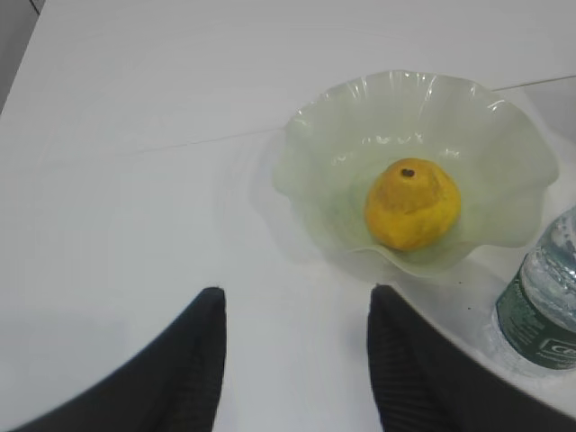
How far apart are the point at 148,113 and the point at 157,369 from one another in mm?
480

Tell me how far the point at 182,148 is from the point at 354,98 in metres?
0.189

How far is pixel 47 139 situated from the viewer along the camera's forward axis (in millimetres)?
509

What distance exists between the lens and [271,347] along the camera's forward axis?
12.97 inches

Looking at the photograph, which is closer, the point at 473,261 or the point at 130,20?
the point at 473,261

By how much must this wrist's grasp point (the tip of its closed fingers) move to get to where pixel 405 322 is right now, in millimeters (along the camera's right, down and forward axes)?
(23, -6, -25)

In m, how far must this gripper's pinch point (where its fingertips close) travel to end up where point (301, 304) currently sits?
0.233

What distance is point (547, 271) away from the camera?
0.230m

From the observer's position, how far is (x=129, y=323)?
35.5 centimetres

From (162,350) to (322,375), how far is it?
251 millimetres

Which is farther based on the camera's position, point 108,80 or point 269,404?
point 108,80

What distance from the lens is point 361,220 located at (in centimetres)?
38.9

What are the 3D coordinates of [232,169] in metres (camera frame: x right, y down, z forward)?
(-0.057, -0.032, 0.449)

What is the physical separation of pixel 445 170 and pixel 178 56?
374 mm

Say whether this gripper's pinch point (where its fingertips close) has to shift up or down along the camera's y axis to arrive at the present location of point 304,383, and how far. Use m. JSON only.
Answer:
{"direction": "down", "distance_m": 0.096}

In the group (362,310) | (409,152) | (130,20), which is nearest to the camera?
(362,310)

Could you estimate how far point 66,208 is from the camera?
0.440 metres

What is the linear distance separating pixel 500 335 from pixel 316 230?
0.468 feet

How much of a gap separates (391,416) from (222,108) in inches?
17.76

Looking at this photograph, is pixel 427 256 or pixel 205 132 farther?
pixel 205 132

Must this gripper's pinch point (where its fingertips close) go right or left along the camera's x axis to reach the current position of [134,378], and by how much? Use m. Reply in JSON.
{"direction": "left", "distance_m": 0.029}

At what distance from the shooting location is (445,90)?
41.5 cm

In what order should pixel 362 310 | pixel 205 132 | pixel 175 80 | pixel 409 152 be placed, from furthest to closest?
pixel 175 80
pixel 205 132
pixel 409 152
pixel 362 310

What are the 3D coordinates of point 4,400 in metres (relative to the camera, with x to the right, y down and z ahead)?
(-0.209, 0.147, 0.327)

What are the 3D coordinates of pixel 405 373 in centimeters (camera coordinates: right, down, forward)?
(2.3, 3.4, 8.7)

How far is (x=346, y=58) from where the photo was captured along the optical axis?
54.5 centimetres

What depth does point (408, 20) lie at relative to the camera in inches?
22.81
